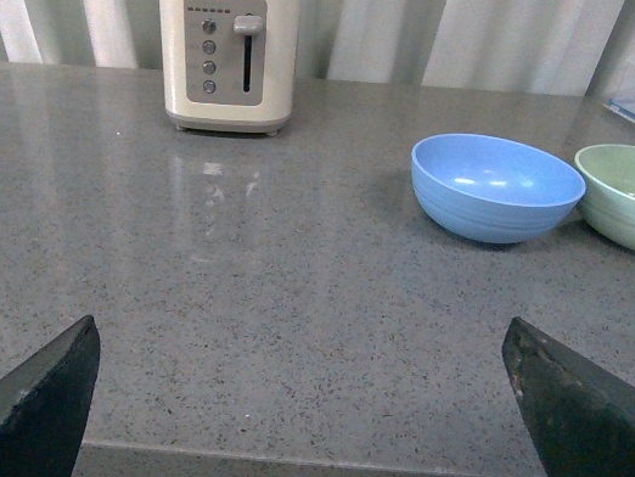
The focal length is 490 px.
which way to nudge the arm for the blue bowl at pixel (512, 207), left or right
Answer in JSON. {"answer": "right"}
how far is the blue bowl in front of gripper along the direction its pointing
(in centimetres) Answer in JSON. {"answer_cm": 23.6}
